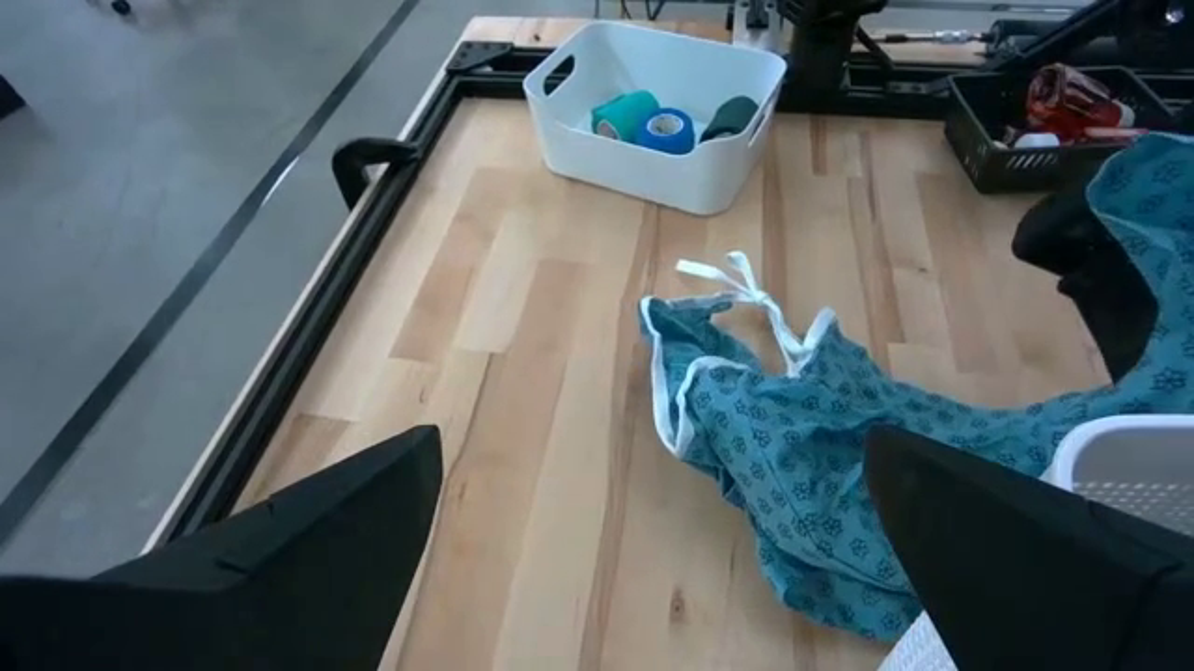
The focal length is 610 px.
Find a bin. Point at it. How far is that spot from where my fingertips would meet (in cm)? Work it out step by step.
Where the fingertips would meet: pixel (658, 447), depth ≈ 11.0 cm
Bin: pixel (652, 168), depth ≈ 48.4 cm
Forward = object depth - fingertip depth = 48.4 - 11.0 = 37.4 cm
Right of the fingertips ≈ 3.0 cm
Down from the fingertips ≈ -15.8 cm
Distance = √(forward² + right² + down²) = √(37.4² + 3.0² + (-15.8)²) = 40.7 cm
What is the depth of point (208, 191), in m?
1.901
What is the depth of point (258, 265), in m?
1.681
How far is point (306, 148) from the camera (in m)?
2.012
